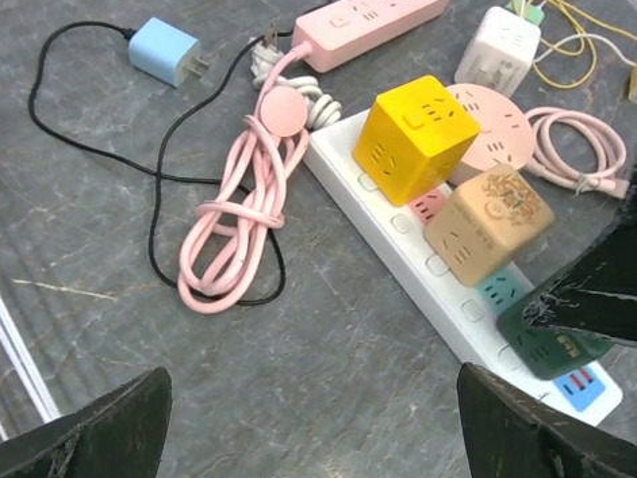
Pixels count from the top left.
the yellow cube plug near (418,133) measured width (millimetres) = 80
the beige cube near (494,214) aperture needed (millimetres) = 76
measured depth of the yellow cube plug near (418,133) (millimetres) = 359
real distance the white power strip near (457,310) to the yellow cube plug near (418,133) (millimetres) = 126
